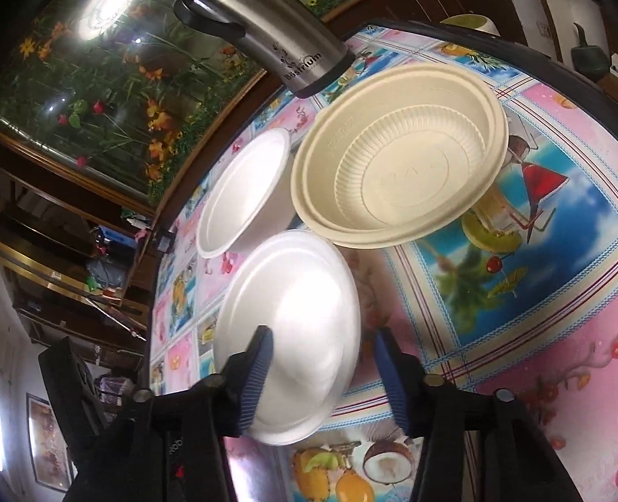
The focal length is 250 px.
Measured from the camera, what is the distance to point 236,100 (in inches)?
39.38

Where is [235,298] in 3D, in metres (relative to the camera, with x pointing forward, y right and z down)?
(0.186, -0.056, 0.036)

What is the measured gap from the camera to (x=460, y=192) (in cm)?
9.3

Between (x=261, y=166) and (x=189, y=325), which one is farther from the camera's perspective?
(x=189, y=325)

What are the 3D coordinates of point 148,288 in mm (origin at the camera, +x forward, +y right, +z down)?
(1652, -1234, 268)

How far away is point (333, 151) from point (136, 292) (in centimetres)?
235.9

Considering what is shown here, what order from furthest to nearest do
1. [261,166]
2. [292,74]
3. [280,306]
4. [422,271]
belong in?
[292,74] → [261,166] → [280,306] → [422,271]

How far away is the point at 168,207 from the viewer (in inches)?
53.33

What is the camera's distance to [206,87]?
985 millimetres

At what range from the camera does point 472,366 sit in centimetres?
9.7

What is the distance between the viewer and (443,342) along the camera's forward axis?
113 millimetres

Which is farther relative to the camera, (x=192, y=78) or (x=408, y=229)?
(x=192, y=78)

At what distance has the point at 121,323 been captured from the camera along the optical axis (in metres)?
1.775

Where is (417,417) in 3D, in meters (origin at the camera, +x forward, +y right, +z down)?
(0.061, 0.033, 0.051)

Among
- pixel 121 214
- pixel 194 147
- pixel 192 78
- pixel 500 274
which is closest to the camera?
pixel 500 274

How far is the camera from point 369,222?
0.563 ft

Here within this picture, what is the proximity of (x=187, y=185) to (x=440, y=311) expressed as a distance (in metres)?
1.441

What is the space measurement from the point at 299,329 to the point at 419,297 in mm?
85

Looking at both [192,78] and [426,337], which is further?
[192,78]

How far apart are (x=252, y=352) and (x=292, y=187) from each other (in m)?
0.115

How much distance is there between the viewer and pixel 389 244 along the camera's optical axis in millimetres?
112

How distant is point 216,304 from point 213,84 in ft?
3.852

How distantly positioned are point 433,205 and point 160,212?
1572 mm
